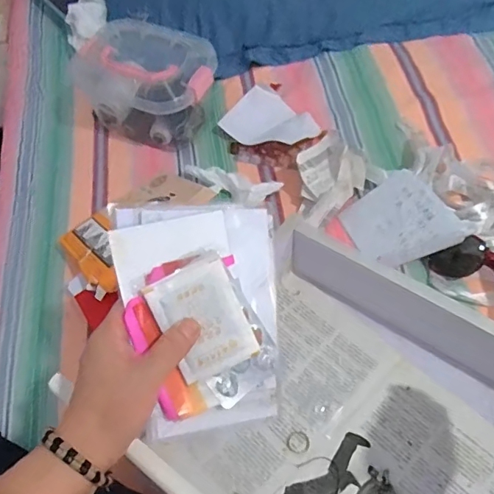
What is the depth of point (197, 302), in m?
0.348
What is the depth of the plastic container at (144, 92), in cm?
72.3
